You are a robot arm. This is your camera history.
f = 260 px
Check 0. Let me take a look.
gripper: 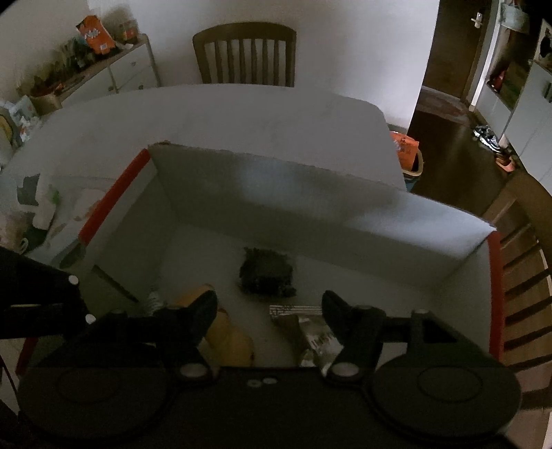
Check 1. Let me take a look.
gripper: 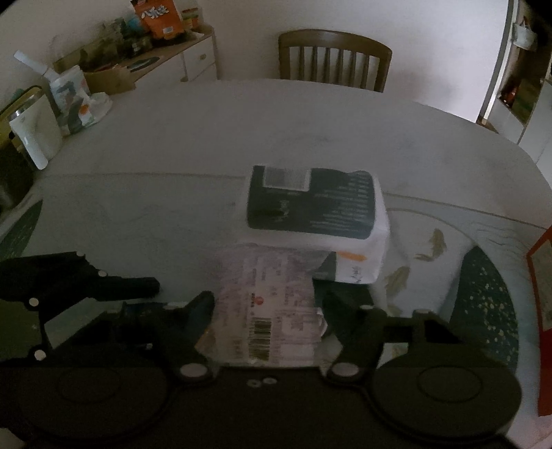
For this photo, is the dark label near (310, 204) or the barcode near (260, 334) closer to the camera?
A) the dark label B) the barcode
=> B
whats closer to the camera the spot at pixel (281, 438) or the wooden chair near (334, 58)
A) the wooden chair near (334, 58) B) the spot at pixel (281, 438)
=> B
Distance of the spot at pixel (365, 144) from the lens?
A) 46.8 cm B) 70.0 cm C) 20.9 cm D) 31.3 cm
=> D
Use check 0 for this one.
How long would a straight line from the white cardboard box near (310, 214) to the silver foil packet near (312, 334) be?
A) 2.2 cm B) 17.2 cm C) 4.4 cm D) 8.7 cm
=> D
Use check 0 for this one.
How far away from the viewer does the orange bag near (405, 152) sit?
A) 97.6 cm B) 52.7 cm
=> A
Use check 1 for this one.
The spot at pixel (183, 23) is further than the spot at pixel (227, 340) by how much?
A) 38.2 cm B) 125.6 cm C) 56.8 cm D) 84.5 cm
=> C
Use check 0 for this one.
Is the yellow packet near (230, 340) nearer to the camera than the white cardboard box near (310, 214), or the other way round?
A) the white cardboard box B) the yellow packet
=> B
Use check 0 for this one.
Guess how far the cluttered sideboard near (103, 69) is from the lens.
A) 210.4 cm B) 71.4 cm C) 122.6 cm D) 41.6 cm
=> B
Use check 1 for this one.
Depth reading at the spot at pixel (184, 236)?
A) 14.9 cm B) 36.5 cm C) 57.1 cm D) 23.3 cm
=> D
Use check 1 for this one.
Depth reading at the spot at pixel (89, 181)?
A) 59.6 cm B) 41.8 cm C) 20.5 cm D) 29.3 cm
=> D
